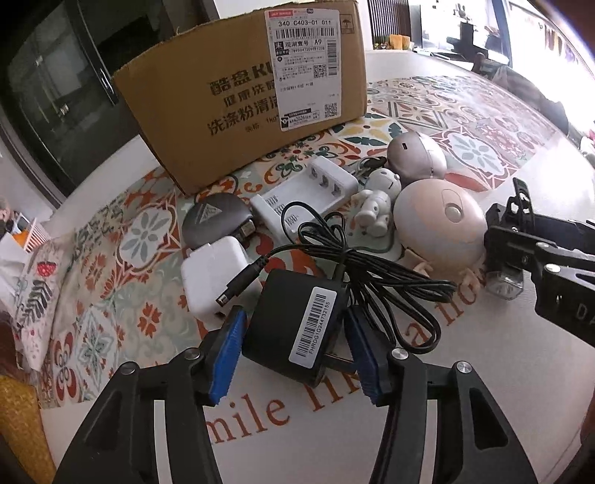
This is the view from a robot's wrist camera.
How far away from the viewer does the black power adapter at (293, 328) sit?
about 103 millimeters
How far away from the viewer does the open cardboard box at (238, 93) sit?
about 160 millimeters
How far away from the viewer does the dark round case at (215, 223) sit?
about 157 millimeters
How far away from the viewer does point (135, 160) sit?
about 340 millimeters
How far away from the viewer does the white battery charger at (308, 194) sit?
about 178 millimeters
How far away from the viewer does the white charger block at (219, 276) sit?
about 129 millimeters
